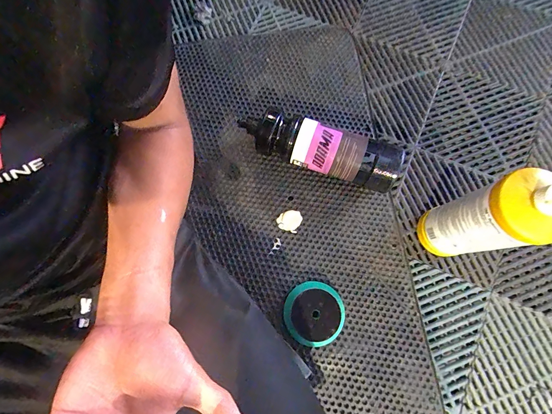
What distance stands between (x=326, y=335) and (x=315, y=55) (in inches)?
20.85

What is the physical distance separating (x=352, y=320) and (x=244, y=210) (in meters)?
0.258

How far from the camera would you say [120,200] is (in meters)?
0.291

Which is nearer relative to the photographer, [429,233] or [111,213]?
[111,213]

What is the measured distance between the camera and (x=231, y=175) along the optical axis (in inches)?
21.10

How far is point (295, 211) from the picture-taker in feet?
1.719

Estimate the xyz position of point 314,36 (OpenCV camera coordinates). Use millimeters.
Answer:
(82, -363, 626)

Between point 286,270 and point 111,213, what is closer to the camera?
point 111,213

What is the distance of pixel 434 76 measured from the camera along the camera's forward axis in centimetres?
57.0

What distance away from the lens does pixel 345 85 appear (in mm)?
581

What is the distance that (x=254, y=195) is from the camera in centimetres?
52.9

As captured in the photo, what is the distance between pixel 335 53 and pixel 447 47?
0.773 feet

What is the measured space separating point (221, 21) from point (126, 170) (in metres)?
0.484

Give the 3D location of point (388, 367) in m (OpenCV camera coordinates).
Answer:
(0.176, 0.251, 0.458)

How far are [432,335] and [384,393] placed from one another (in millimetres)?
121

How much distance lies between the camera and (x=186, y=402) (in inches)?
8.88

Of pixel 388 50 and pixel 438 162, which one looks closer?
pixel 438 162

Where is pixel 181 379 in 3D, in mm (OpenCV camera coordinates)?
(-71, 131, 222)

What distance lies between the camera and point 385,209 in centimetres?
52.0

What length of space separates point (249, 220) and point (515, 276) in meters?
0.461

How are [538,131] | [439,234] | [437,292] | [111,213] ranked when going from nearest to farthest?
[111,213]
[439,234]
[437,292]
[538,131]

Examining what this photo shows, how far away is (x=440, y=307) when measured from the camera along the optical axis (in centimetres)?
48.9

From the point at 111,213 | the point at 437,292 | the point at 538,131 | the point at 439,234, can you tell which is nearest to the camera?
the point at 111,213
